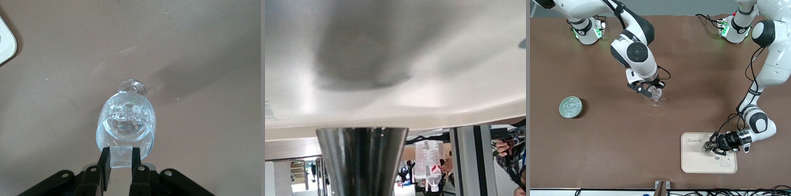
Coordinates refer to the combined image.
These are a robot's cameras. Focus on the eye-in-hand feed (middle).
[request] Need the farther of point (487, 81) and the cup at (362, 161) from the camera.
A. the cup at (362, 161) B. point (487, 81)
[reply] B
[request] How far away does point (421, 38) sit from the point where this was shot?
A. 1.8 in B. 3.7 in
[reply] B
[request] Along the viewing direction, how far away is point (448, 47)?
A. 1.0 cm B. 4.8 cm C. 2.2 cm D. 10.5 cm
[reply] D
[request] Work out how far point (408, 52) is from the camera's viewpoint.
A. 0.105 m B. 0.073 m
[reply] A
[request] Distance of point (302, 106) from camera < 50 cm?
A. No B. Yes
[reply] B
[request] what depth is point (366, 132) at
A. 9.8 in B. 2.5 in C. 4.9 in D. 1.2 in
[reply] C
